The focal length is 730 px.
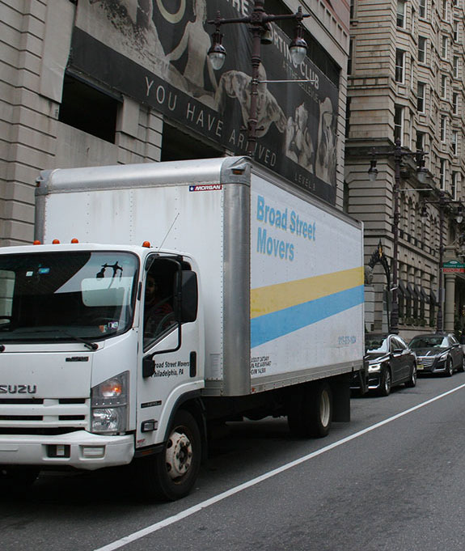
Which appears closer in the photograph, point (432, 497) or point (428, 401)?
point (432, 497)

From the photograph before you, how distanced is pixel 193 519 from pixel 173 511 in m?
0.32

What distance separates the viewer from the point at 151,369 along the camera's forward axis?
652cm

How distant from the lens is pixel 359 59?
48.8 metres

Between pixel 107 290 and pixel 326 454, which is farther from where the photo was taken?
pixel 326 454

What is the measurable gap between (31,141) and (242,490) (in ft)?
38.8

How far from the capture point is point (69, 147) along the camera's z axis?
720 inches

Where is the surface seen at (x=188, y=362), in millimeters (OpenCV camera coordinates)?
(-433, 858, 7250)

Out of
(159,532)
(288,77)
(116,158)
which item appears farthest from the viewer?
(288,77)

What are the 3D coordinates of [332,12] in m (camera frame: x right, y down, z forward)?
(5.09, -13.35, 37.12)

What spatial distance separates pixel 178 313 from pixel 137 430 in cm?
120

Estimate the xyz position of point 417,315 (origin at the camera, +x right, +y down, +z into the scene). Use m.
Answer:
(13.41, 2.87, 52.94)

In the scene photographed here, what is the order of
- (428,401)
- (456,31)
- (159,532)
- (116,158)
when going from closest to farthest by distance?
(159,532)
(428,401)
(116,158)
(456,31)

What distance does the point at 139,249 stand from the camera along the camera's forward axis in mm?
6727

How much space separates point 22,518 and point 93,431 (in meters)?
1.17

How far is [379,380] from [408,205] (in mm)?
35037

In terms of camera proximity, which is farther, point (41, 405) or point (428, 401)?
point (428, 401)

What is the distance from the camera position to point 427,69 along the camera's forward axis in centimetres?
5538

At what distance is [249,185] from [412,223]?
46.5 m

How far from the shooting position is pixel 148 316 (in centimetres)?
672

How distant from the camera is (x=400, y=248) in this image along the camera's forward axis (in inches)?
1918

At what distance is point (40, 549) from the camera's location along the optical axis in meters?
5.48

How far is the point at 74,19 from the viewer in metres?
18.2
